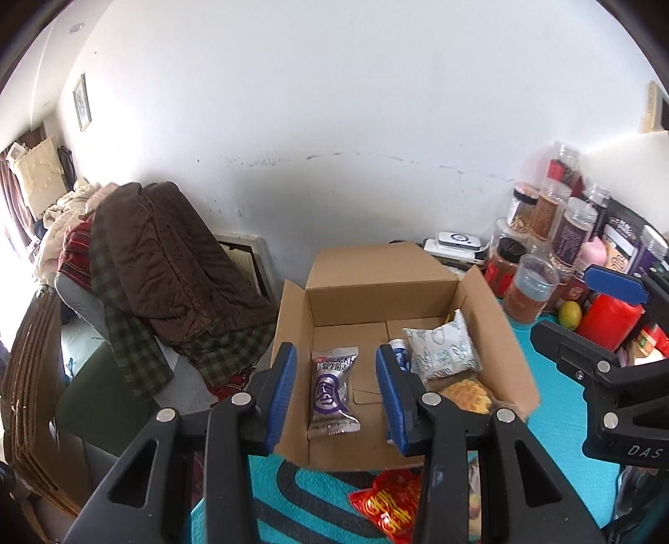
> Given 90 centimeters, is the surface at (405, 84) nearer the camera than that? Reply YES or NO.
YES
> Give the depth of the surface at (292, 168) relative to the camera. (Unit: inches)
Depth: 23.7 inches.
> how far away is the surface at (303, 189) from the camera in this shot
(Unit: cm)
That's 63.5 centimeters.
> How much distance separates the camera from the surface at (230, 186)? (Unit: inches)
Its depth is about 28.5 inches.
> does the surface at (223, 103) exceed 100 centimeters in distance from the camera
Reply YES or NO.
NO
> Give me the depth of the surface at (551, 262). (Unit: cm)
Close to 32.4 centimeters.
